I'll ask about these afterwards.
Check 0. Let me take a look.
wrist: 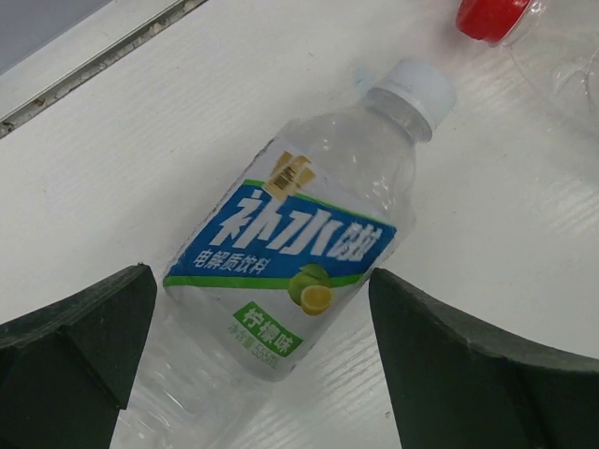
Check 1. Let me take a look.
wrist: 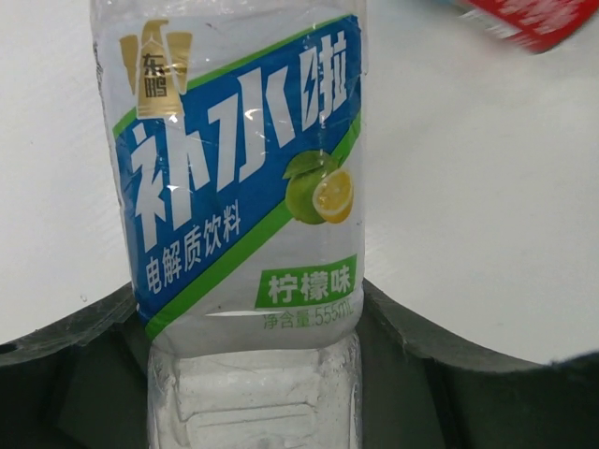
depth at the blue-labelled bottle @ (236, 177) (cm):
8.0
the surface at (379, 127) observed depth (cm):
23.8
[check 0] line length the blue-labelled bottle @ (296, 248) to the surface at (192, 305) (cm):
4.3
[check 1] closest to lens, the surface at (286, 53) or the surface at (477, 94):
surface at (286, 53)
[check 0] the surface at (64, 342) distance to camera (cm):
8.4
